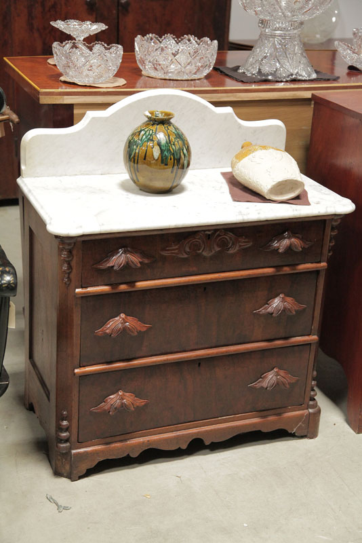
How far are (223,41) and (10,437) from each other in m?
2.90

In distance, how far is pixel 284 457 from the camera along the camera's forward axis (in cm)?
210

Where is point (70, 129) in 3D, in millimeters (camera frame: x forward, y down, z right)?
(1971, -407, -318)

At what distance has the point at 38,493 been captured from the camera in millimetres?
1886

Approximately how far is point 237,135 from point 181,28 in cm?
217

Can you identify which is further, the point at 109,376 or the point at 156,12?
the point at 156,12

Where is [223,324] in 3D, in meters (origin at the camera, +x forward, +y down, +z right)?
(1.94, 0.15, 0.12)

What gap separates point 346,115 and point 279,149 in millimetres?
248

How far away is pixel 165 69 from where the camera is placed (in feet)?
7.55

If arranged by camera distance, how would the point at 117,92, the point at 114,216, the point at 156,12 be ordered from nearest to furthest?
the point at 114,216 < the point at 117,92 < the point at 156,12

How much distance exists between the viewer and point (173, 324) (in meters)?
1.88

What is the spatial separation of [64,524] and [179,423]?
1.42 feet

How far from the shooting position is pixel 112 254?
1724 millimetres

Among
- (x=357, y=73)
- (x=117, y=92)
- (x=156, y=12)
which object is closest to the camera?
(x=117, y=92)

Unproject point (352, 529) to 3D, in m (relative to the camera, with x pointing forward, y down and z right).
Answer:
(1.82, 0.68, 0.45)

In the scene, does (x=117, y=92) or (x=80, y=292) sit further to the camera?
(x=117, y=92)

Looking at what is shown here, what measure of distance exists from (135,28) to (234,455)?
9.01 feet

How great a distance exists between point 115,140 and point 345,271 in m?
0.84

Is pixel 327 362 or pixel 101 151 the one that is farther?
pixel 327 362

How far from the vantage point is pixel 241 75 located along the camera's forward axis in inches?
95.0

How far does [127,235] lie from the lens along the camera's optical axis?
67.1 inches

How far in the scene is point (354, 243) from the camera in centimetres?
215

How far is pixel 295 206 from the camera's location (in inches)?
73.7
